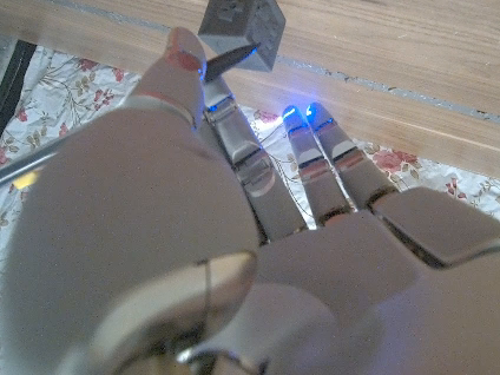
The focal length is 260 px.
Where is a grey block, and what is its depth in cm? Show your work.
Location: (243, 19)
Endpoints: (206, 8), (282, 32)
Apparent span = sqrt((282 - 206)^2 + (32 - 8)^2) = 80 px
True span ≈ 7.4 cm
Depth = focal length * true span / apparent span = 260 * 7.4 / 80 = 24.1 cm
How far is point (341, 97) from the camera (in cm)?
41.0
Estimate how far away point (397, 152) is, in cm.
58.5
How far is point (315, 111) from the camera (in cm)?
17.6
